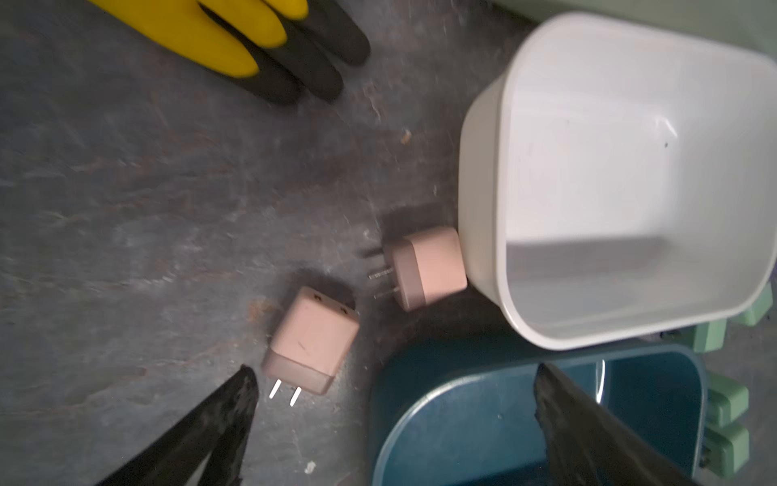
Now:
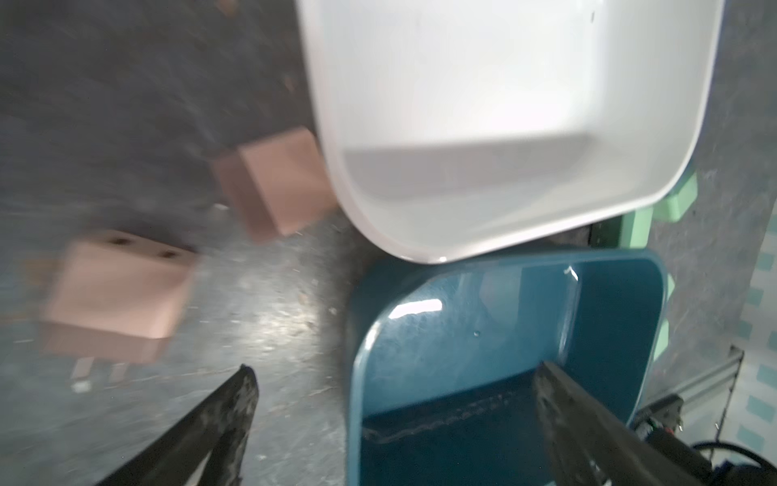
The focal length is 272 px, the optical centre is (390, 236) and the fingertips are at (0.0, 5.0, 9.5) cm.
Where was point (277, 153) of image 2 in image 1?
[433, 245]
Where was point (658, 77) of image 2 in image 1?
[732, 202]
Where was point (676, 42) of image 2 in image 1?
[750, 176]
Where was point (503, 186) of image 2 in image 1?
[585, 279]
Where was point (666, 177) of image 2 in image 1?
[745, 294]
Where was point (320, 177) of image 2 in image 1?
[459, 265]
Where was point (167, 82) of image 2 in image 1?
[360, 187]
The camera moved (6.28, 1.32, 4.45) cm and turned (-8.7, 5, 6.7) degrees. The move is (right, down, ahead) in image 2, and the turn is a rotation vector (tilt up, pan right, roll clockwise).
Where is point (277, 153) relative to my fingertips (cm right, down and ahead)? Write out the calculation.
Match in image 1: (433, 245)
Lens distortion: small
Corrected for the turn = (433, 245) rotated by (8.7, -5, -6.7) degrees = (408, 200)
Parallax in x = 408 - 277 = 131 px
Pixels from centre = 408 - 390 = 18 px
Depth = (focal length × move right - pixels from centre × move ahead) / parallax = (272 × 6.28 - 18 × 4.45) / 131 = (1708.16 - 80.1) / 131 = 1628.06 / 131 = 12.4 cm
Right of the camera ≈ -5.2 cm
Down from the camera ≈ -3.6 cm
From the fingertips = (right, down, depth) - fingertips = (-5.2, -3.6, 12.4) - (0.0, 5.0, 9.5) = (-5.2, -8.6, 2.9) cm
If I closed now, would that point be between the fingertips? no
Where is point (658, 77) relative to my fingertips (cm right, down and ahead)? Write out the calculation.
Match in image 1: (732, 202)
Lens distortion: small, but non-square pixels can throw off triangulation
Depth ≈ 19.0 cm
Right of the camera ≈ 18.8 cm
Down from the camera ≈ -10.5 cm
From the fingertips = (right, down, depth) - fingertips = (18.8, -10.5, 19.0) - (0.0, 5.0, 9.5) = (18.8, -15.5, 9.5) cm
If I closed now, would that point be between the fingertips? no
